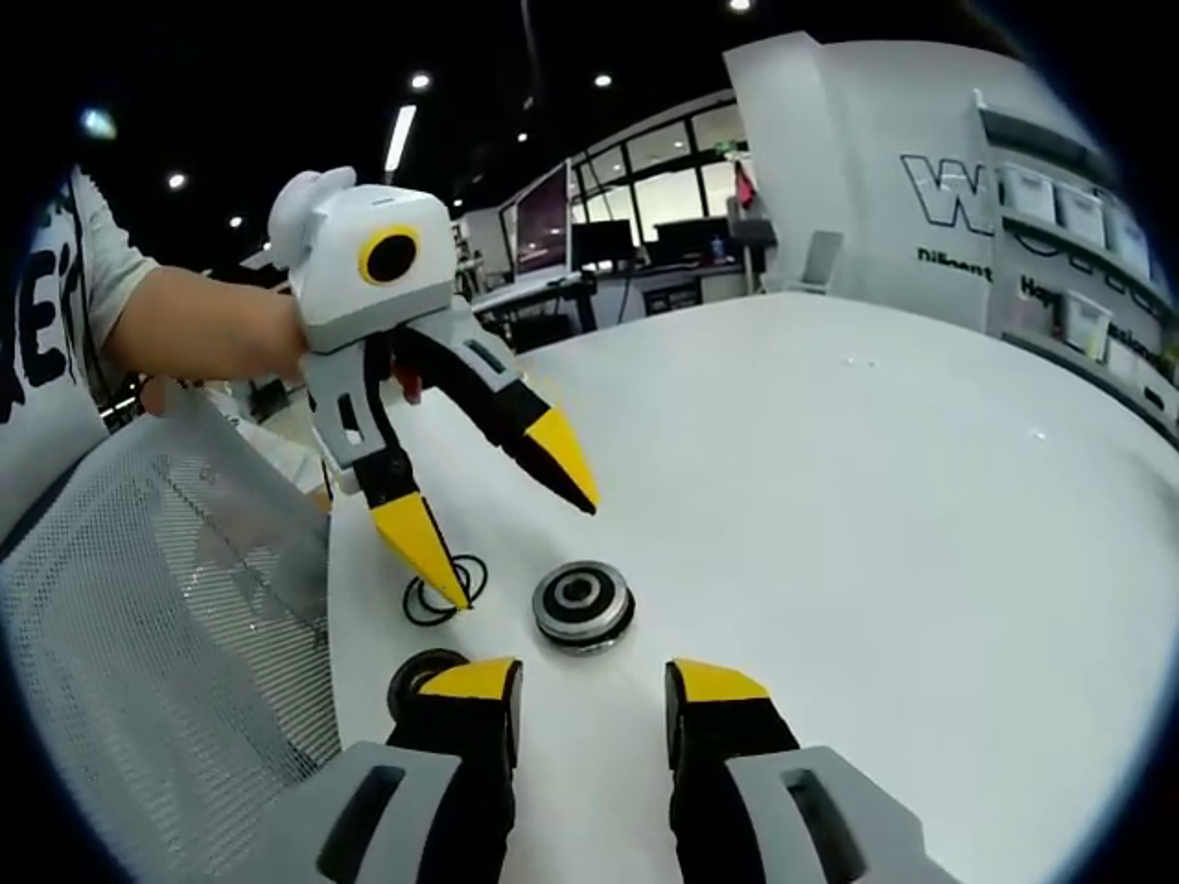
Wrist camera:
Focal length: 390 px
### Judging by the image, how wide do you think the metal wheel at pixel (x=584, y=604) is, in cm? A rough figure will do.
The span of the metal wheel at pixel (x=584, y=604) from edge to edge is 4 cm.

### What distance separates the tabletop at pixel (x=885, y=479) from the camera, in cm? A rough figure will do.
The range from the camera to the tabletop at pixel (x=885, y=479) is 21 cm.

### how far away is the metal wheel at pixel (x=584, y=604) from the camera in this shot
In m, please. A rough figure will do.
From the lens, the metal wheel at pixel (x=584, y=604) is about 0.15 m away.

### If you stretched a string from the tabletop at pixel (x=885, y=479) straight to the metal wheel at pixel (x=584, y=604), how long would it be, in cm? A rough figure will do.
The tabletop at pixel (x=885, y=479) and the metal wheel at pixel (x=584, y=604) are 22 cm apart.

